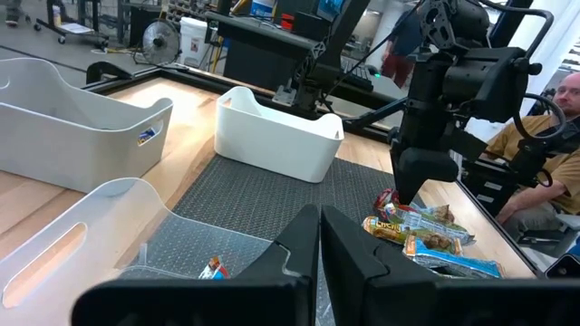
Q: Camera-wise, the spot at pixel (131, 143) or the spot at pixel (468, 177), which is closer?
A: spot at pixel (131, 143)
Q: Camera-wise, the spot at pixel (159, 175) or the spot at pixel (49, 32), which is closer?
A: spot at pixel (159, 175)
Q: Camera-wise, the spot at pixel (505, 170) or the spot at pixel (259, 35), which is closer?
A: spot at pixel (505, 170)
